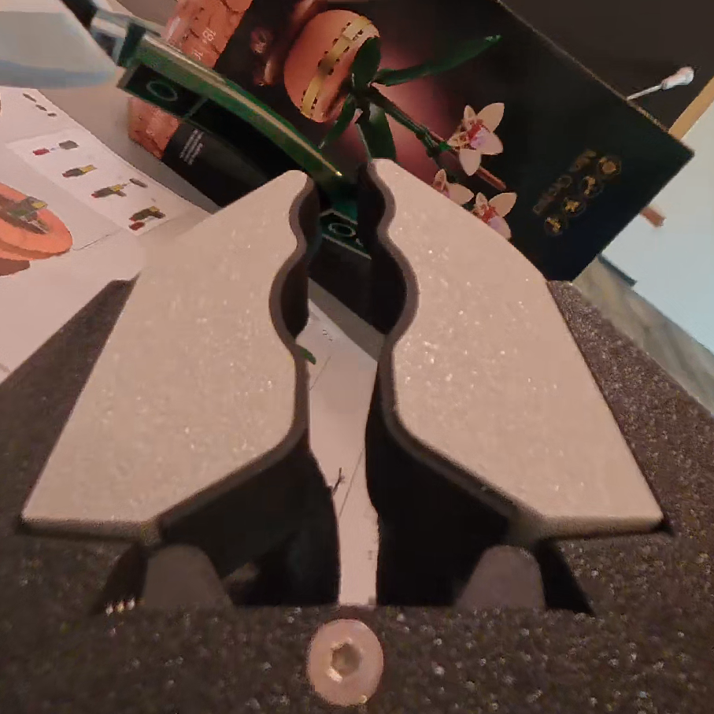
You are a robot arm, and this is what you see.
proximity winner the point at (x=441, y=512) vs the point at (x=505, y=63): The point at (x=441, y=512).
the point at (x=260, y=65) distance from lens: 0.331 m.
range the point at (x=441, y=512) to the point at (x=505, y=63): 0.292 m.
